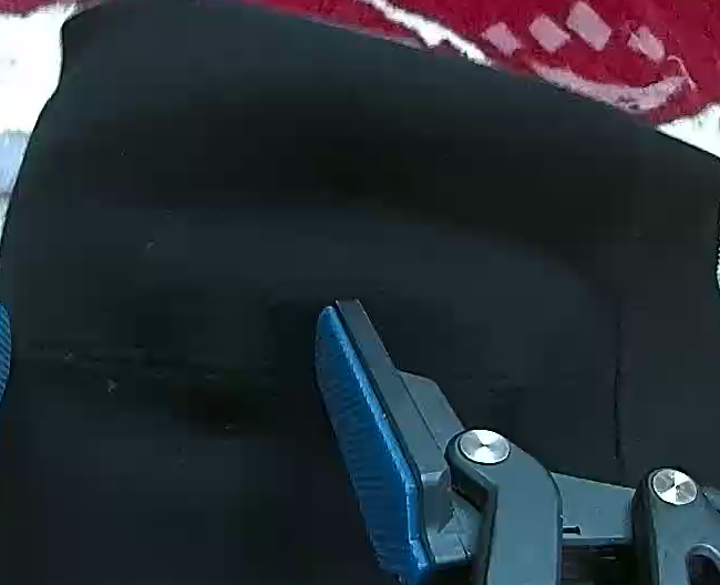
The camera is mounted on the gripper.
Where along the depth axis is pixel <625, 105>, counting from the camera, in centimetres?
Maybe 27.9 centimetres.
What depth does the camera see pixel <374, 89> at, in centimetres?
14.8 centimetres from the camera.
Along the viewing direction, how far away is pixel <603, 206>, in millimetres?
About 176 millimetres.
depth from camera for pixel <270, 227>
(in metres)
0.142 metres from the camera.
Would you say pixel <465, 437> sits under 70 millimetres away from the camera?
No
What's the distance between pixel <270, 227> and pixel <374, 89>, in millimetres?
Approximately 39 millimetres.
